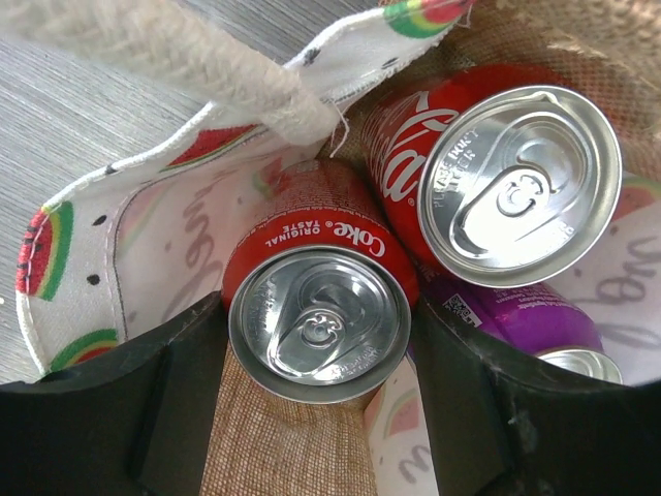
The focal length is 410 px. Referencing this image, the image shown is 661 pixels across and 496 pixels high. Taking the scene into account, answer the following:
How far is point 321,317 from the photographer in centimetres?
11.9

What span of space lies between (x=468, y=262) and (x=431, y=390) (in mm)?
38

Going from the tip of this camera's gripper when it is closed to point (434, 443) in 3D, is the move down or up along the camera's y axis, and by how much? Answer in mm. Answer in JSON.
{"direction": "down", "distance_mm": 36}

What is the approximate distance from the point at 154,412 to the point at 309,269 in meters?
0.053

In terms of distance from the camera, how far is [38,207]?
22.6 centimetres

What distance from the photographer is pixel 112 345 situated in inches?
4.55

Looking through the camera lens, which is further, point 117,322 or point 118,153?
point 118,153

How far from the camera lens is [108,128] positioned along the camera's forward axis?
0.210 metres

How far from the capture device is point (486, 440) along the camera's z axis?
0.077 metres

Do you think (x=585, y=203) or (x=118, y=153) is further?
(x=118, y=153)

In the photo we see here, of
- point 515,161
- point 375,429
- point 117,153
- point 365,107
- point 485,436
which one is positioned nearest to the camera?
point 485,436

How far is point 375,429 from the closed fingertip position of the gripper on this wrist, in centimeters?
12.9

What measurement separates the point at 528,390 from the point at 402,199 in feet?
0.214

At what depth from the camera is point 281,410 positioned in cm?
21.1

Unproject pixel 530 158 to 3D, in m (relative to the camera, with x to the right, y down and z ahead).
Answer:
(0.052, -0.024, 0.102)

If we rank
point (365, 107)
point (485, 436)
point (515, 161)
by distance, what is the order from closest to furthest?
point (485, 436) → point (515, 161) → point (365, 107)

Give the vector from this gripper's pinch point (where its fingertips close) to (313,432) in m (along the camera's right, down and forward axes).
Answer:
(-0.004, 0.078, 0.065)

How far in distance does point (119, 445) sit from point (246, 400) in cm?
14.0

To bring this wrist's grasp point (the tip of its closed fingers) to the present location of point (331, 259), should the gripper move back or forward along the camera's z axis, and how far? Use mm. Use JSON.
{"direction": "back", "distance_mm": 35}

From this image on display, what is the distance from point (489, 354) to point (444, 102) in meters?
0.065

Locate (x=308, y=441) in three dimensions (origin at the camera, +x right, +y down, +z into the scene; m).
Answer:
(-0.009, 0.097, 0.208)

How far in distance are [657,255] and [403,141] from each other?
10.6 cm

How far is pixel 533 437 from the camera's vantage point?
0.198 feet

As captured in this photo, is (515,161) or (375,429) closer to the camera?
(515,161)

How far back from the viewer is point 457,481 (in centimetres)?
9.5

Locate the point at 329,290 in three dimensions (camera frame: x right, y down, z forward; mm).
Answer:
(1, 11, 119)

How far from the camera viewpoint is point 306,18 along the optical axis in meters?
0.191
